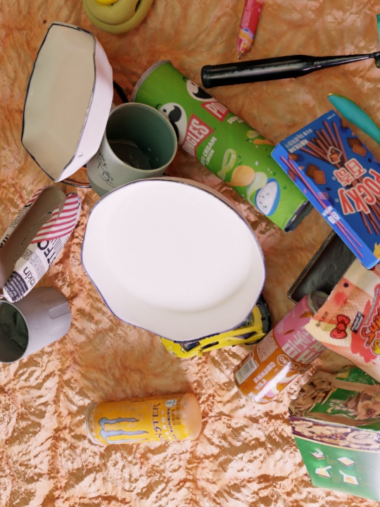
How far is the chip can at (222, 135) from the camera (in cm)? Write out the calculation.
Edge pixels: (142, 77), (310, 212)
True size across the line of sight ≈ 24.3 cm
Size in the image = √((310 − 142)² + (212 − 77)²) = 216 px
Focal length ≈ 650 px
Depth = focal length × true size / size in the image = 650 × 24.3 / 216 = 73.1 cm
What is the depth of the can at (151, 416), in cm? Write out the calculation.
Edge pixels: (86, 426), (201, 414)
True size across the line of sight ≈ 15.0 cm
Size in the image = √((201 − 86)² + (426 − 414)²) = 116 px
Depth = focal length × true size / size in the image = 650 × 15.0 / 116 = 84.1 cm
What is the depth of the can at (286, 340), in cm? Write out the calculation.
Edge pixels: (327, 295), (237, 387)
True size across the line of sight ≈ 14.7 cm
Size in the image = √((327 − 237)² + (387 − 295)²) = 129 px
Depth = focal length × true size / size in the image = 650 × 14.7 / 129 = 74.1 cm
